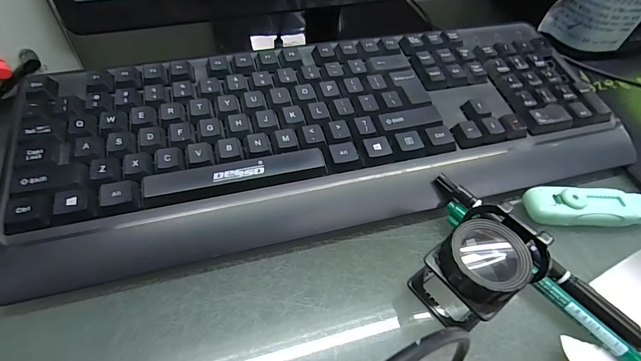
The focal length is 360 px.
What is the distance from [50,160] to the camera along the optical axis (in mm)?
209

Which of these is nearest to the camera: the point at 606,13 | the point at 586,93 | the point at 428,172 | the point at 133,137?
the point at 133,137

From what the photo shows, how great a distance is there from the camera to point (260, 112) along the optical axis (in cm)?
24.6

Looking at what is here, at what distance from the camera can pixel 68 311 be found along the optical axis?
188mm

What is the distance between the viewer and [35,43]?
0.850 feet

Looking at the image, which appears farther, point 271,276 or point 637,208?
point 637,208

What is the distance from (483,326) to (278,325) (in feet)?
0.378

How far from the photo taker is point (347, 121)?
0.253 m

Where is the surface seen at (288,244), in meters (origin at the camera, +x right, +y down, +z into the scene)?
(-0.021, 0.041, 0.225)

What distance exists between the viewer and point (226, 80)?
0.258 metres

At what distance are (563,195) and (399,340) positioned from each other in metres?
0.154

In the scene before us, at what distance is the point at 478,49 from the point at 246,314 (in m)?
0.283

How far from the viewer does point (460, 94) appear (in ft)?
0.954

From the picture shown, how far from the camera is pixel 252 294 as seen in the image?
0.205 m

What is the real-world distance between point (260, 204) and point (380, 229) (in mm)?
82

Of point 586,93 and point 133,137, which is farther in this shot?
point 586,93

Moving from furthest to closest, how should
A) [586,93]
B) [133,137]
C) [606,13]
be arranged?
[606,13] → [586,93] → [133,137]

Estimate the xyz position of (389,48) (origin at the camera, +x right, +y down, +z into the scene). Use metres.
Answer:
(0.058, -0.111, 0.301)

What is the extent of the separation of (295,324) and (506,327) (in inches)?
4.72

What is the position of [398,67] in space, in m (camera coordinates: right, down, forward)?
(0.063, -0.091, 0.290)

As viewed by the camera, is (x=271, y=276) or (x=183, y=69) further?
(x=183, y=69)

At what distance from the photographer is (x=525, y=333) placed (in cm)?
20.9

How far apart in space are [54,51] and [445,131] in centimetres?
30.8
